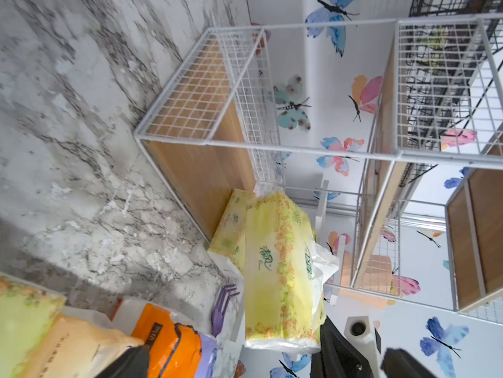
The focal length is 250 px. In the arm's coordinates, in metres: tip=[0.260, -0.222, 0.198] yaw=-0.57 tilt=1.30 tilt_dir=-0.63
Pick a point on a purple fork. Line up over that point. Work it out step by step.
Purple fork: at (223, 297)
Where the gripper would land: (12, 288)
Error right in the image ≈ 0.278 m
Error up in the image ≈ -0.299 m
Image right, in the arm's axes = (cos(yaw), sin(yaw)) = (cos(-0.57), sin(-0.57)) = (0.842, -0.540)
Image up, in the arm's axes = (-sin(yaw), cos(yaw)) = (0.540, 0.842)
Move = error right · image right + error up · image up = 0.278 · (0.842, -0.540) + (-0.299) · (0.540, 0.842) = (0.073, -0.402) m
Target = tip + move = (0.260, -0.222) + (0.073, -0.402) = (0.333, -0.624) m
Distance to move = √(0.073² + (-0.402)²) = 0.409 m
Lined up before moving (within 0.02 m)? 0.409 ≥ 0.02, so no
